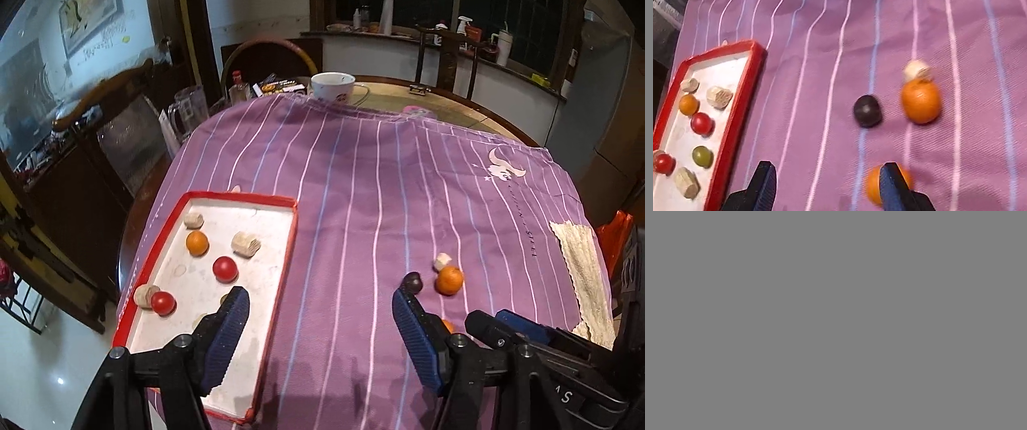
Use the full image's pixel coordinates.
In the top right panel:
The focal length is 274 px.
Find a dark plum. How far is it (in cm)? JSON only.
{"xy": [867, 111], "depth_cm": 23.5}
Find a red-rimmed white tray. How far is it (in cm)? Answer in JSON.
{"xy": [740, 111], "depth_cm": 31.9}
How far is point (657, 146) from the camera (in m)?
0.397
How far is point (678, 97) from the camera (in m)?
0.443
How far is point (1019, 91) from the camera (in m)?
0.187
